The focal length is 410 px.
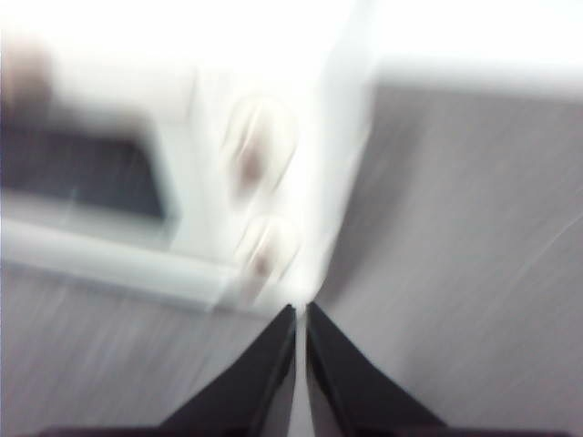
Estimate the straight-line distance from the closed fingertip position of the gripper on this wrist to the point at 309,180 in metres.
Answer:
0.114

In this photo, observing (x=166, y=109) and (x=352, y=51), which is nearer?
(x=166, y=109)

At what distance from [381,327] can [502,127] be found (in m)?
0.354

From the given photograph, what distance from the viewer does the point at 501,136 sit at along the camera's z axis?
52.0 cm

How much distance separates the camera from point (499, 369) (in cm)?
29.1

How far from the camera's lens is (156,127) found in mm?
230

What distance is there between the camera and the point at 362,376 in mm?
79

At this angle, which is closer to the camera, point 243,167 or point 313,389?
point 313,389

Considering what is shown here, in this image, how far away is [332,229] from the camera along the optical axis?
34.4 centimetres

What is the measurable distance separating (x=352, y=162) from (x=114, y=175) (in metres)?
0.212

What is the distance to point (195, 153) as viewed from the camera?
0.234 meters

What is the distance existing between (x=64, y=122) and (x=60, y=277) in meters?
0.173

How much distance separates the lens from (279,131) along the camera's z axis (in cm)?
20.8

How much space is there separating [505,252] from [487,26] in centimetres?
36.1

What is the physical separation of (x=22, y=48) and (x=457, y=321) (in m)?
0.334

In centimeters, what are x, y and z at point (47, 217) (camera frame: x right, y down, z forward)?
(-19.4, 0.0, 31.9)

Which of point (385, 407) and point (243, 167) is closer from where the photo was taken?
point (385, 407)

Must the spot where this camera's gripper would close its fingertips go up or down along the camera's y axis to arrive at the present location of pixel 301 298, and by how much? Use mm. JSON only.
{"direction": "down", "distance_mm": 29}

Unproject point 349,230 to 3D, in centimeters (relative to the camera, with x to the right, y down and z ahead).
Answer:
(4.9, 1.3, 40.0)

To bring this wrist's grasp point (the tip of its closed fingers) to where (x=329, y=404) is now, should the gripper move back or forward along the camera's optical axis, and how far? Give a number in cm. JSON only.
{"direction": "back", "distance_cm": 4.4}

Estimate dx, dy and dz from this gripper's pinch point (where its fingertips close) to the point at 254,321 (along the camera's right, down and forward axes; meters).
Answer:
(-0.036, 0.054, 0.203)

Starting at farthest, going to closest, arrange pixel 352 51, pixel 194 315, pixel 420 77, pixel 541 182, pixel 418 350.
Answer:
1. pixel 420 77
2. pixel 541 182
3. pixel 194 315
4. pixel 418 350
5. pixel 352 51

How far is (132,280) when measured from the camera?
0.332 m

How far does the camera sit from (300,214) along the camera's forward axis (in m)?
0.243

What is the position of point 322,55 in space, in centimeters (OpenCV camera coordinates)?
(1.1, -7.5, 19.2)

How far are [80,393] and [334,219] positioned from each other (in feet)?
0.735

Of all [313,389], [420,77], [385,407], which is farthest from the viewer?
[420,77]
